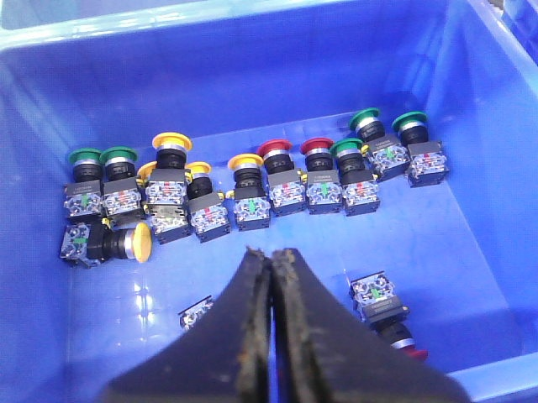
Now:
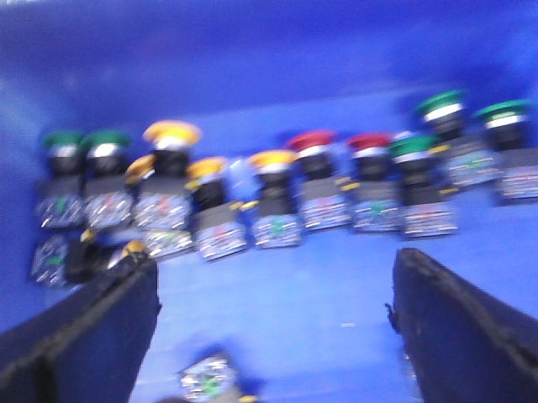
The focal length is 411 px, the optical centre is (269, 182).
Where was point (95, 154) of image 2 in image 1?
[111, 161]
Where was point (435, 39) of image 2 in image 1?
[352, 71]
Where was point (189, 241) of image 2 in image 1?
[185, 221]
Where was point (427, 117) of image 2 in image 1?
[356, 129]
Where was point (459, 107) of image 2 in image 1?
[376, 119]
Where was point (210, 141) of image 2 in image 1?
[199, 155]
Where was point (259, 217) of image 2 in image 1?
[238, 201]
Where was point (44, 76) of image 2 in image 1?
[79, 103]
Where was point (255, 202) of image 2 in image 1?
[235, 190]
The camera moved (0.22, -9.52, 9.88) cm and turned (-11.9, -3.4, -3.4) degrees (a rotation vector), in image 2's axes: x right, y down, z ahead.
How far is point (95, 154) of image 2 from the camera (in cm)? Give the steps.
Same point in image 1: (111, 161)
Lens distortion: small
Corrected for the turn = (111, 161) rotated by (11.9, 3.4, 3.4) degrees = (138, 66)
Parallax in y = 66 - 154 = -88 px
Pixels from centre = 66 - 182 = -116 px
Depth = (focal length * move down - pixels from centre * move ahead) / parallax = (411 * (-9.52) - (-116) * 9.88) / (-88) = (-3912.72 - (-1146.08)) / (-88) = -2766.64 / (-88) = 31.4 cm
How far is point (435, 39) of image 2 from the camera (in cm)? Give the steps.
Same point in image 1: (352, 71)
Lens distortion: small
Corrected for the turn = (352, 71) rotated by (11.9, 3.4, 3.4) degrees = (396, -23)
Parallax in y = -23 - 39 = -62 px
Pixels from centre = -23 - 182 = -205 px
Depth = (focal length * move down - pixels from centre * move ahead) / parallax = (411 * (-9.52) - (-205) * 9.88) / (-62) = (-3912.72 - (-2025.4)) / (-62) = -1887.32 / (-62) = 30.4 cm
